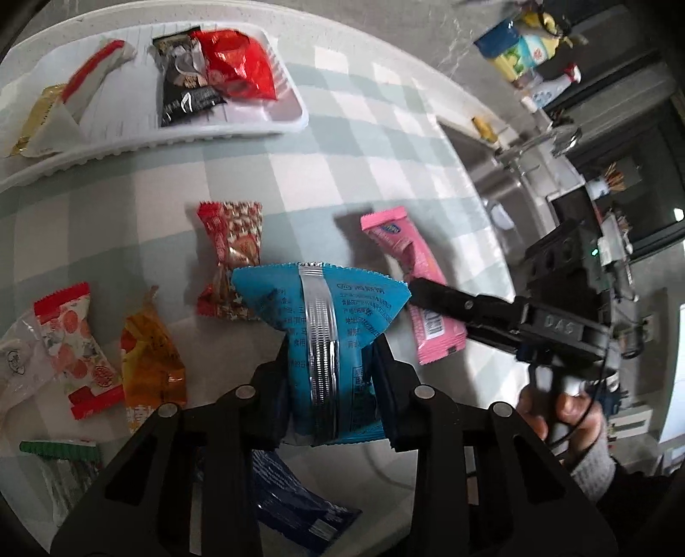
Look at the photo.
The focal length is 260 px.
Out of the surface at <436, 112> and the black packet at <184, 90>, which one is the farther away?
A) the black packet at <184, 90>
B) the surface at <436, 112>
B)
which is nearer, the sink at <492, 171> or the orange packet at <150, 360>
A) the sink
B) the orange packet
B)
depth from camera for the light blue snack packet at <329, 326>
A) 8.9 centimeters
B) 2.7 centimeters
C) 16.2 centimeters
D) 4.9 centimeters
A)
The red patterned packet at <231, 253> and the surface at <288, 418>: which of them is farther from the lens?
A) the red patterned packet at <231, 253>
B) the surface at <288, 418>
A)
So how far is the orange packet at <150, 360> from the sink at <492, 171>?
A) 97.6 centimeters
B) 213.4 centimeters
A)
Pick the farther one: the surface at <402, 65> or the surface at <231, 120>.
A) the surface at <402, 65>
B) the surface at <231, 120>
A)
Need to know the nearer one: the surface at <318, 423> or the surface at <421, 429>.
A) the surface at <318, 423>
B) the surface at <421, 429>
B)
